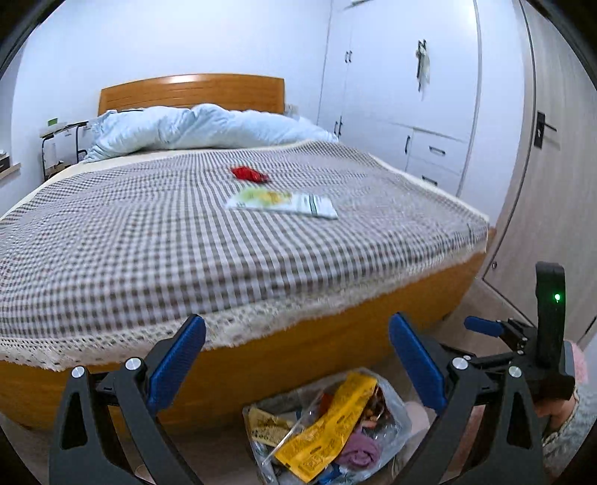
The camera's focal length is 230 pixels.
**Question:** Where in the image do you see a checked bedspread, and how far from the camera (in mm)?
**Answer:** (x=187, y=239), 239 mm

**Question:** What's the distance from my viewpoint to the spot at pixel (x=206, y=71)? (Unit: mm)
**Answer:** 1447

